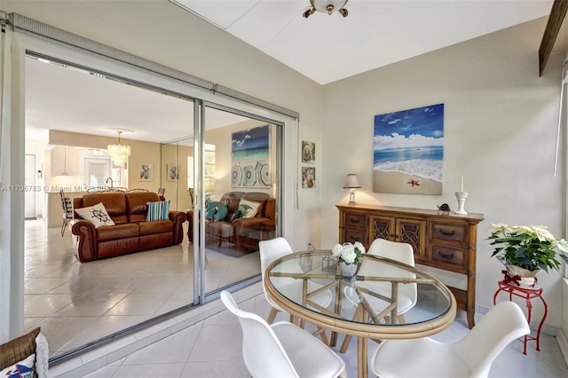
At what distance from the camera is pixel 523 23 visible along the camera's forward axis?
2268 millimetres

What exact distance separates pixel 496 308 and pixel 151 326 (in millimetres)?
2419

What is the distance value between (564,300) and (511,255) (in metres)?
0.65

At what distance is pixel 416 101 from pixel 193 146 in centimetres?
265

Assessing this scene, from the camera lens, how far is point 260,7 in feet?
7.02

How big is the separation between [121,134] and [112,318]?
505 cm

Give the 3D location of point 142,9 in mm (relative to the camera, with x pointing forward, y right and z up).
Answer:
(1981, -1170, 1485)

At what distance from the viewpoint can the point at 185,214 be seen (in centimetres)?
502

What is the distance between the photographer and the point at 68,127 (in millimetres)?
5207

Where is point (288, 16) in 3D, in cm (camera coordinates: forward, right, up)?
(226, 5, 163)

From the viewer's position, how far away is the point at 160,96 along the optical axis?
358 centimetres

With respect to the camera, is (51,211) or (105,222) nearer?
(105,222)

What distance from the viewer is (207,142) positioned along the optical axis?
2.57m

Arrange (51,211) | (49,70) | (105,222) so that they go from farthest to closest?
(51,211) → (105,222) → (49,70)

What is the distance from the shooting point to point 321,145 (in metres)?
3.87

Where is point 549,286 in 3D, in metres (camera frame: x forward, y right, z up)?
(2.15, 2.39, -0.87)

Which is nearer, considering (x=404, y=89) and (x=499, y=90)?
(x=499, y=90)

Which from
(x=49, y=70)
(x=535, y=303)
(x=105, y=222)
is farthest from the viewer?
(x=105, y=222)

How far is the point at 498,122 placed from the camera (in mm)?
2395

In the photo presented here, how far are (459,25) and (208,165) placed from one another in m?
2.87

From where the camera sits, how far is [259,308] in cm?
255

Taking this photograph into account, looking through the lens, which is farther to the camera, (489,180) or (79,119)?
(79,119)

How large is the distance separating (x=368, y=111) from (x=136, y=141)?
6.18 m
